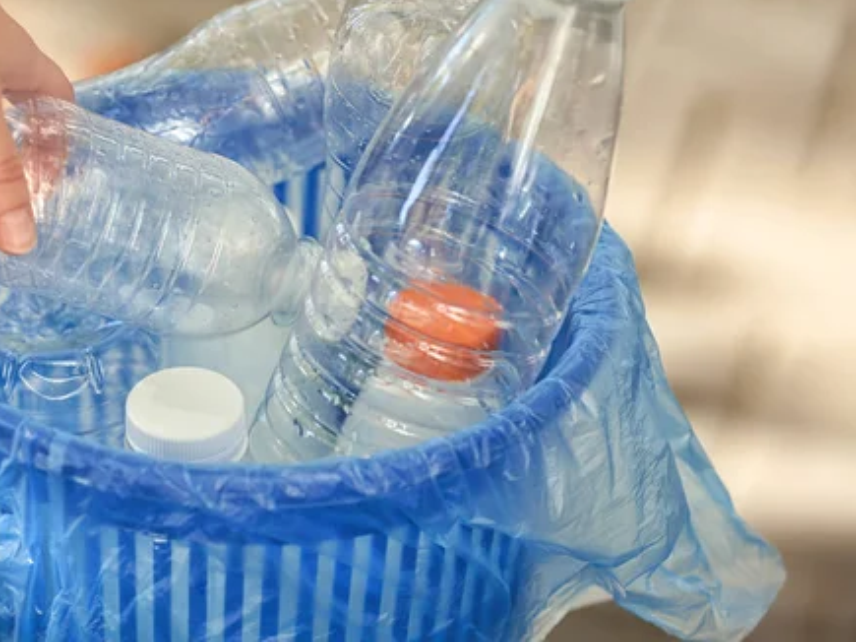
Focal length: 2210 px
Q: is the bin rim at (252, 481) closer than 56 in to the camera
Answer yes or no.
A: Yes
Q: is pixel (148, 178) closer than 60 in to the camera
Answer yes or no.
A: Yes
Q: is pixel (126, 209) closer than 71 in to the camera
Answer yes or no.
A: Yes
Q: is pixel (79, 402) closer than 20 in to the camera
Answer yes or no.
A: No
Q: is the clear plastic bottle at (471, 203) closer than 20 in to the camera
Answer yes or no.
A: No
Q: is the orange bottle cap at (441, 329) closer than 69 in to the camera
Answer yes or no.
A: Yes
